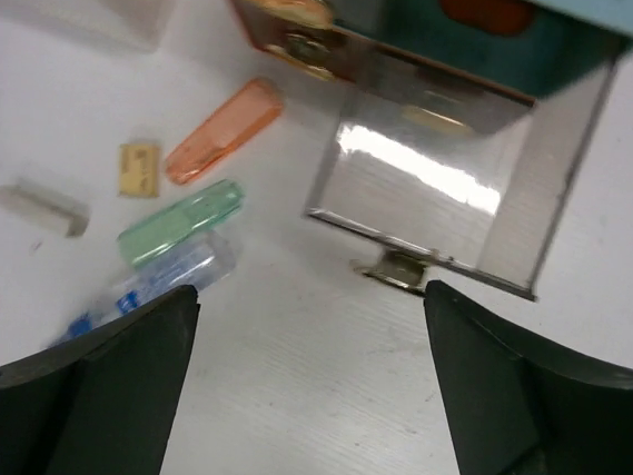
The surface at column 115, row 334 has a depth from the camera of 10.1 cm.
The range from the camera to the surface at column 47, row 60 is 29.0 cm.
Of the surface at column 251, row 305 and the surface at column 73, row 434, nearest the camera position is the surface at column 73, row 434.
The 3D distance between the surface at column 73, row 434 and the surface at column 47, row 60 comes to 29.3 cm.
